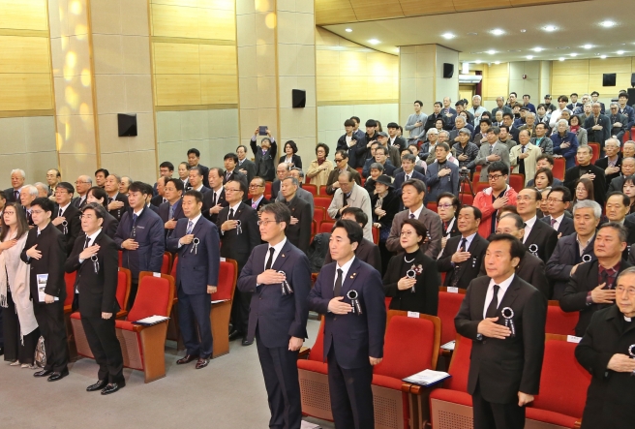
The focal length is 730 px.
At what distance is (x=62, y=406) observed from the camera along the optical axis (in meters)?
5.85

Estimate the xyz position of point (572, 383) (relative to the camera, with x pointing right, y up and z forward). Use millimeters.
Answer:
(1531, -1017, 4322)

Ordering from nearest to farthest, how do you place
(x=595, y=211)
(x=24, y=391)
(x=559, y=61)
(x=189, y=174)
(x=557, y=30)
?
(x=595, y=211) < (x=24, y=391) < (x=189, y=174) < (x=557, y=30) < (x=559, y=61)

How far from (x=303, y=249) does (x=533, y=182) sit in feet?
8.92

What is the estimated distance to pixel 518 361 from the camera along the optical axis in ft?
12.3

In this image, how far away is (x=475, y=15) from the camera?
1583 cm

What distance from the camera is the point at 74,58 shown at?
34.6 ft

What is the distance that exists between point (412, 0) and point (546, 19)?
290 centimetres

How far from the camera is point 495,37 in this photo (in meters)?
18.2

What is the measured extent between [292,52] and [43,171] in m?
4.95

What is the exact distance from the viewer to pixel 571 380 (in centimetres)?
434

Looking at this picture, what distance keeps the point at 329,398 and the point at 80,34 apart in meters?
7.37

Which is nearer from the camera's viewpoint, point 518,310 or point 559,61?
point 518,310

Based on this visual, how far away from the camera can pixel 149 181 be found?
1127cm

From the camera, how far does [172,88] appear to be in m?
14.8

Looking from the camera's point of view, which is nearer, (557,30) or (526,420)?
(526,420)

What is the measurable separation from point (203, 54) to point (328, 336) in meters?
11.9

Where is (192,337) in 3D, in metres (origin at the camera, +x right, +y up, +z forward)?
(-1.19, -1.17, 6.85)

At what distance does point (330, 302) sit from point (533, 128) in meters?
10.7

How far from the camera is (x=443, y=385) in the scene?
4.74 meters

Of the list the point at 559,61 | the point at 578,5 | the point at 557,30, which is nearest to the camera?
the point at 578,5

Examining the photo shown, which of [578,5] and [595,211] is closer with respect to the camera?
[595,211]

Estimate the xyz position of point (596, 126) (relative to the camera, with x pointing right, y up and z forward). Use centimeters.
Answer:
(509, 160, 1333)
